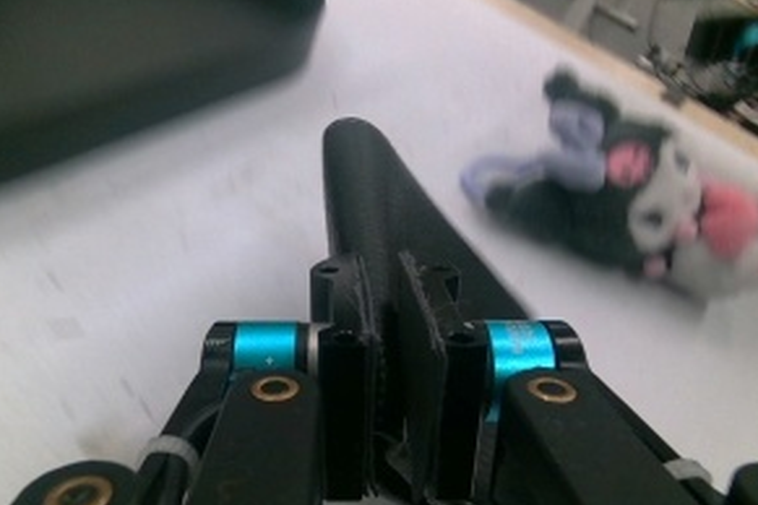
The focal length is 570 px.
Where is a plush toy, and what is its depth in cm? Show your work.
Location: (610, 196)
Endpoints: (598, 262), (671, 130)
Size in the image = sqrt((671 - 598)^2 + (262 - 130)^2) = 151 px
Actual size: about 6.7 cm
Distance = focal length * actual size / size in the image = 570 * 6.7 / 151 = 25.3 cm
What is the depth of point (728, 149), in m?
0.446
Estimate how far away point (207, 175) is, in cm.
23.8
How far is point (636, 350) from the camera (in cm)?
24.9
